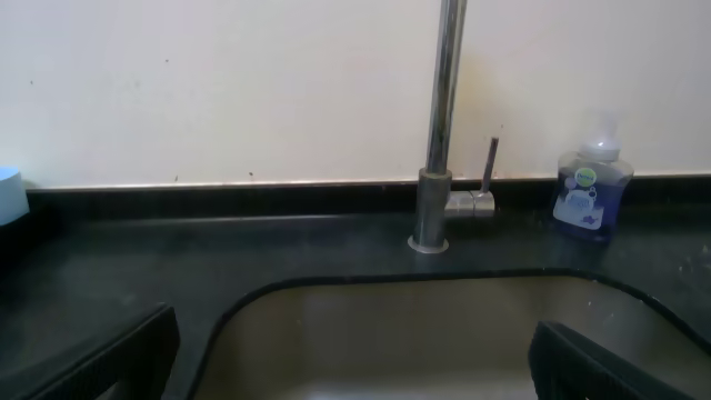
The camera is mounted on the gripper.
Say the depth of pixel (591, 345). (Unit: inches) Tell me briefly.
Answer: Roughly 3.1 inches from the viewpoint.
What distance separates pixel (623, 256) from the camera, in inches? Tell me briefly.
Answer: 16.6 inches.
Tell me how far into the scene pixel (336, 183) sits, measured from the camera. (Unit: inches) Answer in a sentence.
Answer: It's roughly 19.6 inches from the lens.
How far off is pixel (300, 81) from whoever took this picture, in inches? Tell me briefly.
Answer: Close to 17.6 inches.
please estimate depth for pixel (698, 205)
(Unit: inches) Answer in a sentence.
Answer: It's about 21.3 inches away.
